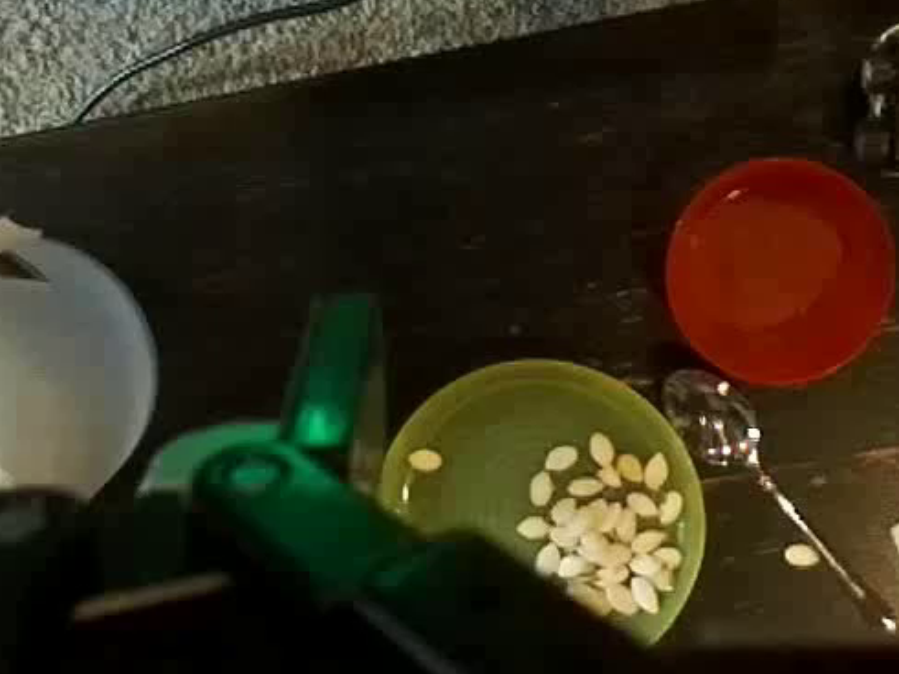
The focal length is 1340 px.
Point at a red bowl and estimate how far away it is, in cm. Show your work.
Position in the image: (782, 237)
Endpoints: (665, 272), (894, 272)
Span in pixels = 894 − 665 = 229 px
True span ≈ 12.3 cm
Depth = focal length × true span ÷ span in pixels = 1340 × 12.3 ÷ 229 = 72.0 cm
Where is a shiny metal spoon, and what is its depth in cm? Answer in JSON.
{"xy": [709, 411], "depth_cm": 75.4}
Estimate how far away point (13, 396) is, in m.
0.542
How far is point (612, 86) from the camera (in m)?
0.752
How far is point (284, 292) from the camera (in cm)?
77.4
